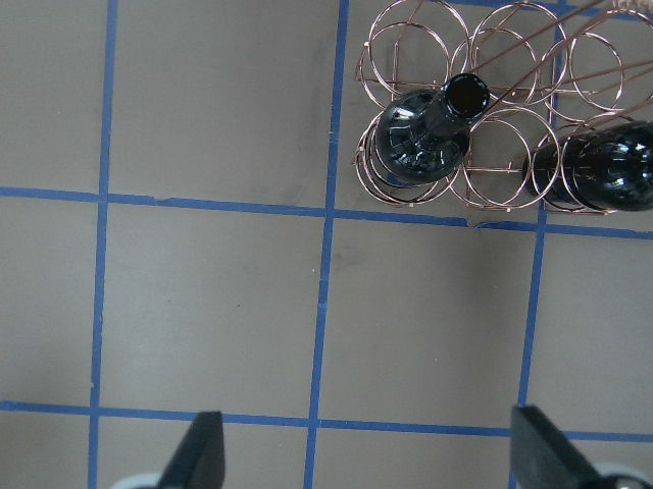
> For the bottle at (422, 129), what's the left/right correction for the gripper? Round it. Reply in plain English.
The arm's lateral step to align the jaws with the bottle at (422, 129) is 2 in to the right.
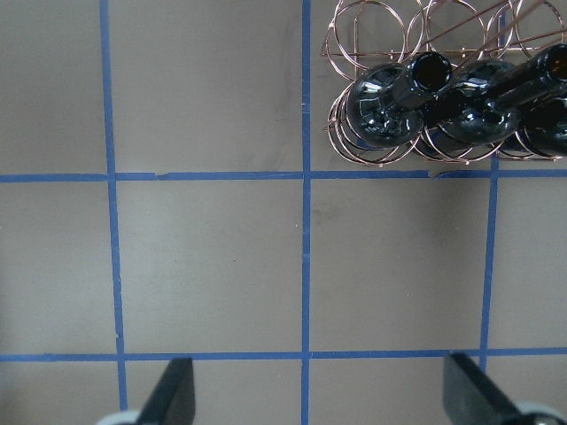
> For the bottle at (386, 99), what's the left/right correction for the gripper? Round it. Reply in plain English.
The arm's lateral step to align the jaws with the bottle at (386, 99) is 3 in to the right.
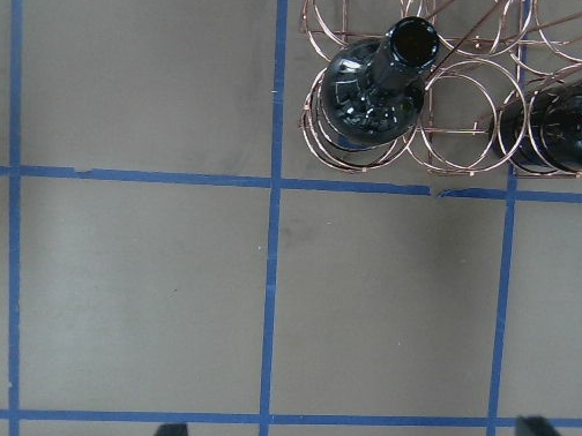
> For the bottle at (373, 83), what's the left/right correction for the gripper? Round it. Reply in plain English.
The arm's lateral step to align the jaws with the bottle at (373, 83) is 1 in to the right.
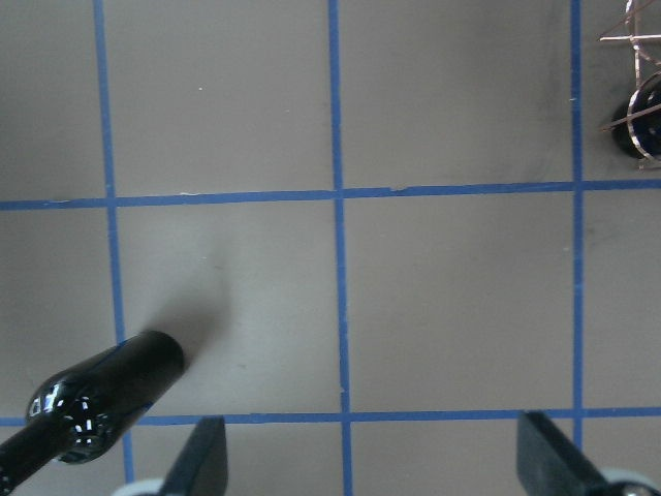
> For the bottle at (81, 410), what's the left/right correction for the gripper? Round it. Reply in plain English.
The arm's lateral step to align the jaws with the bottle at (81, 410) is 8 in to the left.
